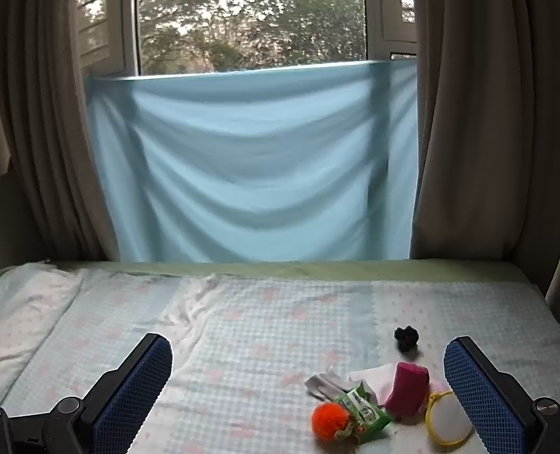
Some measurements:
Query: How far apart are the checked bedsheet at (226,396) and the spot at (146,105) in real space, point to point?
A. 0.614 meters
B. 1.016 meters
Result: B
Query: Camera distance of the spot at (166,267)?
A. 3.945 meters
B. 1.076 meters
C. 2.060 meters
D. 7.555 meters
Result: B
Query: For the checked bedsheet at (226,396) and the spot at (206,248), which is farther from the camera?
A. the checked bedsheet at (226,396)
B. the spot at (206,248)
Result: B
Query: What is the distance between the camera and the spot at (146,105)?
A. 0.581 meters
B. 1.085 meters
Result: B
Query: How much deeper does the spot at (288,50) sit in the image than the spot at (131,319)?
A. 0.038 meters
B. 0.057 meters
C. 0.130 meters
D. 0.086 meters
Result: C
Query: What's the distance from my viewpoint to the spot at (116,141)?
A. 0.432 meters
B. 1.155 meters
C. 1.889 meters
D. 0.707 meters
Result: B
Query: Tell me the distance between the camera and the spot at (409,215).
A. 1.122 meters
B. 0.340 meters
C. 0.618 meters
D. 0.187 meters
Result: A
